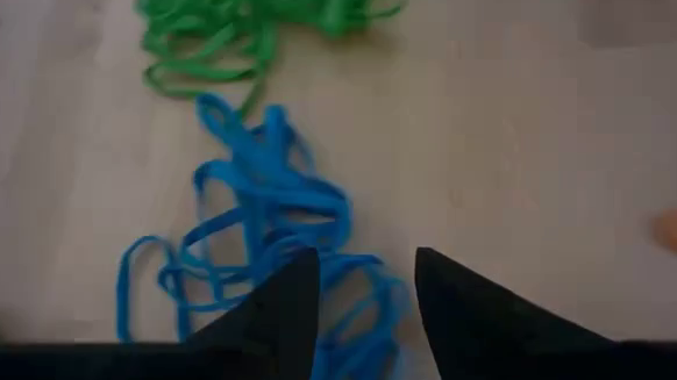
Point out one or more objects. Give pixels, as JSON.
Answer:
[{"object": "blue rubber bands", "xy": [268, 246]}]

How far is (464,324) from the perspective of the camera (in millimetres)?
74

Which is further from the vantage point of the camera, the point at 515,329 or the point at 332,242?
the point at 332,242

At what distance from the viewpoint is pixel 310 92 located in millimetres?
190

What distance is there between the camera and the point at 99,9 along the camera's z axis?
23.1 centimetres

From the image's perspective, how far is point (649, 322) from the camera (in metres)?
0.14

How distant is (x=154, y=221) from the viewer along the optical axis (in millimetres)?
184

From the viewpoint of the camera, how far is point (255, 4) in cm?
19.4

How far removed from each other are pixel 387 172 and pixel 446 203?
2.9 cm

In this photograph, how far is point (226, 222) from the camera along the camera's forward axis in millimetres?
175

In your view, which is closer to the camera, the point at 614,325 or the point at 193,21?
the point at 614,325

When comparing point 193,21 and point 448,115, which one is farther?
point 193,21

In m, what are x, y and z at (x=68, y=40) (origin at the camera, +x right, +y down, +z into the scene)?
(-0.165, -0.091, 0.229)

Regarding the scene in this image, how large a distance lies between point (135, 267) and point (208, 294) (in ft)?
0.14

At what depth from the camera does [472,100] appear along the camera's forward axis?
0.571 ft

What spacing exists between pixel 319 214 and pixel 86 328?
0.12 metres

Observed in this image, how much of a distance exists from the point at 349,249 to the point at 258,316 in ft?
0.33

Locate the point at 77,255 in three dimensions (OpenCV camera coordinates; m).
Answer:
(-0.131, 0.033, 0.186)
